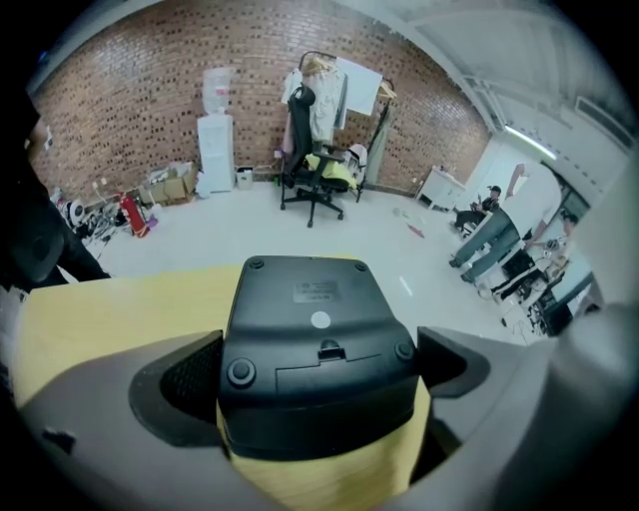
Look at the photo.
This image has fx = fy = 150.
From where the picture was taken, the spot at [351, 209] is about 1835 millimeters away.
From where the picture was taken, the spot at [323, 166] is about 1060 millimeters away.
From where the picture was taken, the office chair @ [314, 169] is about 1156 millimeters away.
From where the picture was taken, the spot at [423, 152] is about 2042 millimeters away.
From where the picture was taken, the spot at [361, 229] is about 1593 millimeters away.
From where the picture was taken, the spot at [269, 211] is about 1469 millimeters away.
